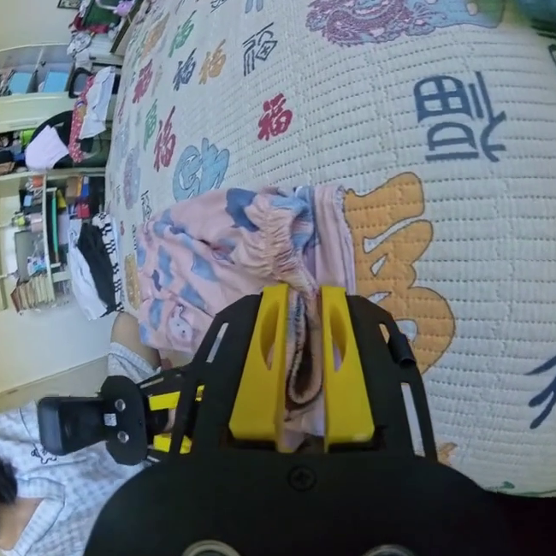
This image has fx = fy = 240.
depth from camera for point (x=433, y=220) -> Approximately 4.8 inches.
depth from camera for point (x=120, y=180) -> Approximately 23.7 inches.
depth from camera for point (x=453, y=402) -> Approximately 4.9 inches.
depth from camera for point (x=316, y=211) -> Approximately 6.7 inches.
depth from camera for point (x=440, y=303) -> Approximately 4.9 inches.
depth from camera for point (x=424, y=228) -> Approximately 5.0 inches.
